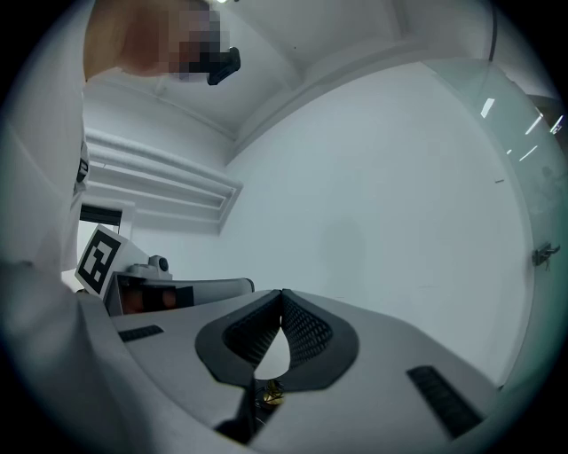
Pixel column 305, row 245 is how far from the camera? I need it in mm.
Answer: 825
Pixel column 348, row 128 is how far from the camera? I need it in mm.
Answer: 707
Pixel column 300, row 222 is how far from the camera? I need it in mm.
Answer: 865
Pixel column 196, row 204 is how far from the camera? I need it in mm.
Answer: 1322
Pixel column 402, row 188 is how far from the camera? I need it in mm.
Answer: 528
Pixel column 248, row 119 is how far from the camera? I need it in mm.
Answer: 1691
